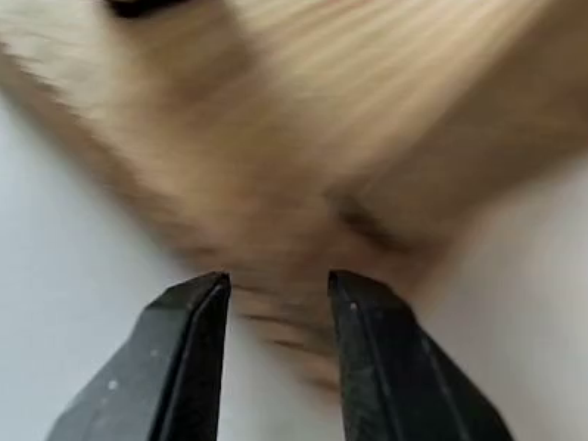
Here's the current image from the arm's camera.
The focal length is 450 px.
Question: From the camera, how far is the surface at (x=186, y=319)?
Answer: 0.070 meters

Question: Judging from the image, how far is the surface at (x=152, y=95) from the surface at (x=186, y=319)?
Answer: 0.078 meters

Question: How far into the scene is the surface at (x=407, y=89), counting from the camera?
Answer: 0.150 meters

Question: How far is the surface at (x=152, y=95) from where the picture was taken?
Answer: 0.126 meters

